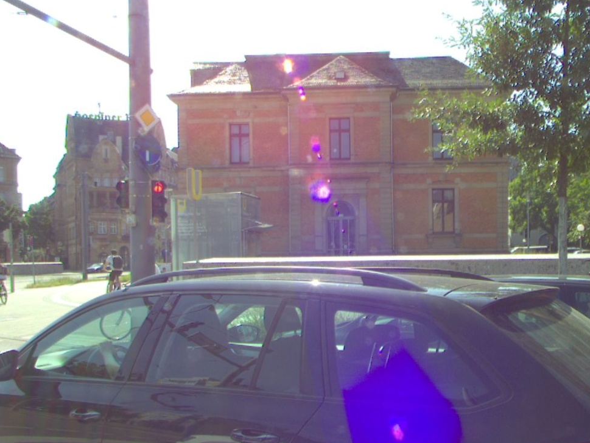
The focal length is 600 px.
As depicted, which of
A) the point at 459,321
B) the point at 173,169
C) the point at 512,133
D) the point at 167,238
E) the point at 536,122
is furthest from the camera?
the point at 173,169

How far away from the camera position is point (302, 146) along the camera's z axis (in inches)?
1419

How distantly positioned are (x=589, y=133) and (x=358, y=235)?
95.3ft

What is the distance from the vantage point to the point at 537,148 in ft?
23.1

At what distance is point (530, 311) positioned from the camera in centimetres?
221

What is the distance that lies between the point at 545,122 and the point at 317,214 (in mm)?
28492

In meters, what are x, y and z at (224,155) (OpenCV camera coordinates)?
(-4.19, -3.79, 37.43)

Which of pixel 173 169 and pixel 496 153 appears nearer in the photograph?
pixel 496 153

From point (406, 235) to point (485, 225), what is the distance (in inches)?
187

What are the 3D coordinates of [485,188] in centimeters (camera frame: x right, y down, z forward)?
(1143, -192, 3509)

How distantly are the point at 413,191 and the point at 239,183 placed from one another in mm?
10562

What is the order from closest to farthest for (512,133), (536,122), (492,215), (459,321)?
(459,321) → (536,122) → (512,133) → (492,215)

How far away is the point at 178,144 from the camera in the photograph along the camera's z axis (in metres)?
38.0

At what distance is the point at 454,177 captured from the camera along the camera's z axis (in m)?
35.4

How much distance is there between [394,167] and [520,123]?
2903 centimetres

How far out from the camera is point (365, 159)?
35.5m

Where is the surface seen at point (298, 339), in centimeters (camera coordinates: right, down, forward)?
(3, 65, 341)

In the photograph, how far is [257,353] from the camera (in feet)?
13.7

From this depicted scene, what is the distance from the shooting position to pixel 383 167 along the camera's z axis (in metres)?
35.2

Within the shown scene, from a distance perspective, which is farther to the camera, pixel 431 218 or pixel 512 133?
pixel 431 218

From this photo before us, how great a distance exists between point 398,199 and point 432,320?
113ft

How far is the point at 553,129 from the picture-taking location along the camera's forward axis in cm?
704

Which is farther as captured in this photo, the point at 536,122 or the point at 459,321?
the point at 536,122
